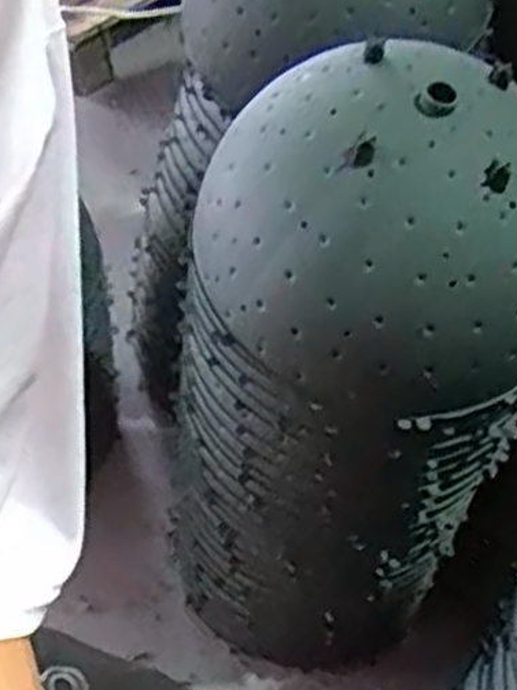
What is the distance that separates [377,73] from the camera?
70.1cm

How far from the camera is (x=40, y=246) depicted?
1.073ft

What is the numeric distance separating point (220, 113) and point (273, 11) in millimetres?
156

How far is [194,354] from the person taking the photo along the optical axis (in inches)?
32.57

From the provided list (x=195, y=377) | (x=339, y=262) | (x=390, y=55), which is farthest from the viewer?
(x=195, y=377)

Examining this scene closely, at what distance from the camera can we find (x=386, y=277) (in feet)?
2.148

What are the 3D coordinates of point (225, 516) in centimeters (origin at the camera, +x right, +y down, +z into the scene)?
(-3.2, 16.5, 92.7)

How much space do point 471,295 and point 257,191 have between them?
0.545 feet

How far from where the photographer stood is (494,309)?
0.673 meters

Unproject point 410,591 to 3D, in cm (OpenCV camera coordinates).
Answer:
(16.7, 27.0, 103.8)

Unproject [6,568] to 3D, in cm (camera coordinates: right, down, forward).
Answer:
(-10.4, 9.3, 39.9)

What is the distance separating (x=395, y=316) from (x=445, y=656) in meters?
0.765

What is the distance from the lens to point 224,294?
2.382 ft

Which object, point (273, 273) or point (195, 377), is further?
point (195, 377)

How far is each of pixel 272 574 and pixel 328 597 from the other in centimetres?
6.1

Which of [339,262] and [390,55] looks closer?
[339,262]

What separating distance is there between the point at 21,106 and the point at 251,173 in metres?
0.435

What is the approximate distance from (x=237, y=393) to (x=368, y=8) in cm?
38.3

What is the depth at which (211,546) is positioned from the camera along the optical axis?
99.2cm

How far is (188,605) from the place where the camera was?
1.171 m

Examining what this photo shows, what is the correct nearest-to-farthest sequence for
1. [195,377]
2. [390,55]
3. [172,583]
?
1. [390,55]
2. [195,377]
3. [172,583]

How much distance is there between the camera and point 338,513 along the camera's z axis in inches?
32.05

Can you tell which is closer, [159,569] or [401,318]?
[401,318]
